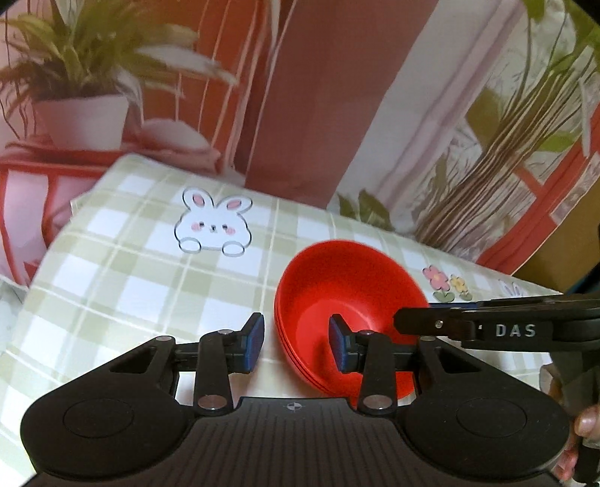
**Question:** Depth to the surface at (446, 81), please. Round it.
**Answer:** 8 inches

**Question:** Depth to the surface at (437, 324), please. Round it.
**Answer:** 6 inches

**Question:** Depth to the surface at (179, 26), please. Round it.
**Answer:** 7 inches

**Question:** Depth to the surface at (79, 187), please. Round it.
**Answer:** 12 inches

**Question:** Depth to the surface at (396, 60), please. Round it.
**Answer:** 8 inches

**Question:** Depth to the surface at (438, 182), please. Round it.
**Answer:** 12 inches

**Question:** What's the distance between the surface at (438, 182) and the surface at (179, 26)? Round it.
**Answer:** 13 inches

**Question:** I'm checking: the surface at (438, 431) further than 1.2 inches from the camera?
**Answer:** yes

